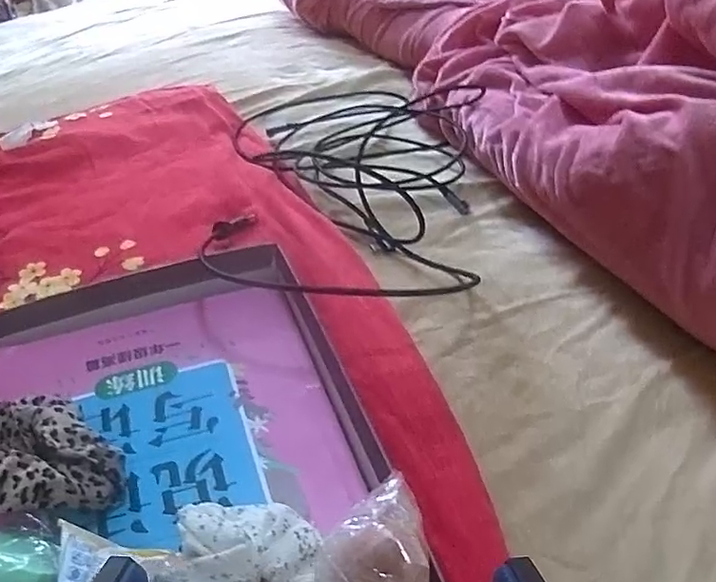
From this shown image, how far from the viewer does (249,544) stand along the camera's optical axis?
0.685 ft

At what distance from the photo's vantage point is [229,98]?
28.27 inches

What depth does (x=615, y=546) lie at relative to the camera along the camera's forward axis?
259mm

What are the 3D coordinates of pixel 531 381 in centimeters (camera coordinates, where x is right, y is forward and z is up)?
(10.5, 34.3, -5.2)

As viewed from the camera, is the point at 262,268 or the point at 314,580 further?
the point at 262,268

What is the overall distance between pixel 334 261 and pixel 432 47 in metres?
0.452

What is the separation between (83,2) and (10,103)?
3.056 feet

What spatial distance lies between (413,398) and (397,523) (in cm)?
11.0

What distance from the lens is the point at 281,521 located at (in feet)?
0.753

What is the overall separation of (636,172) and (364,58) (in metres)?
0.592

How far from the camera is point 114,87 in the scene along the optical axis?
30.96 inches

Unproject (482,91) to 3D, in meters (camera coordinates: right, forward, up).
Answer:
(0.123, 0.554, 0.202)

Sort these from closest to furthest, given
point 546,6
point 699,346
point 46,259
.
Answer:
point 699,346 < point 46,259 < point 546,6

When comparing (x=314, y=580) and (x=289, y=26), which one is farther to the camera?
(x=289, y=26)

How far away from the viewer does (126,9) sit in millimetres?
1301

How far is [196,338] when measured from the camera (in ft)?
1.167

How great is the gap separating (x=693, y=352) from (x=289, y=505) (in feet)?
0.996

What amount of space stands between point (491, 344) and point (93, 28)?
1247 mm

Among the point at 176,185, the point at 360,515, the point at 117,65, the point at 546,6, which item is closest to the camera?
the point at 360,515

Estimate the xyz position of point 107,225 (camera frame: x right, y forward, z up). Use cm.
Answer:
(-21.1, 47.2, 6.3)

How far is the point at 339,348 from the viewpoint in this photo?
33.3 centimetres

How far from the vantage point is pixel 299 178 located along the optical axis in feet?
1.763

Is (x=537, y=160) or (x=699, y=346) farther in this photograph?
(x=537, y=160)
